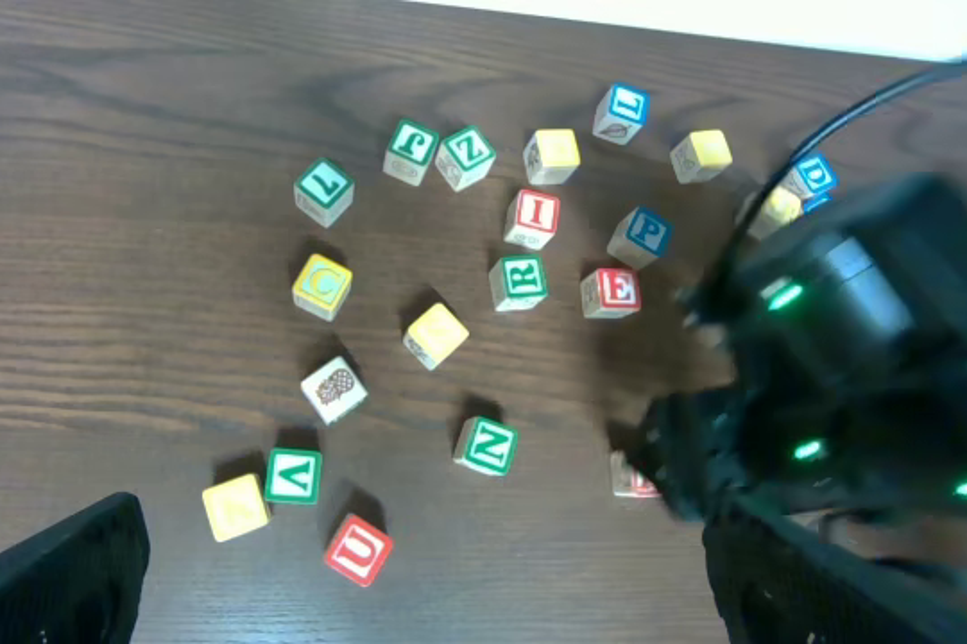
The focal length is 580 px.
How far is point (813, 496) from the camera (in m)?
0.251
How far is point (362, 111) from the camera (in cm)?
44.7
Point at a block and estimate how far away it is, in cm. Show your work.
Position in the image: (231, 499)
Edges: (208, 516), (261, 499)
Size in the image = sqrt((261 - 208)^2 + (516 - 499)^2) = 56 px
Physical size: about 3.0 cm
Distance = focal length * physical size / size in the image = 580 * 3.0 / 56 = 31.1 cm
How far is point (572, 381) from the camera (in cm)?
41.7
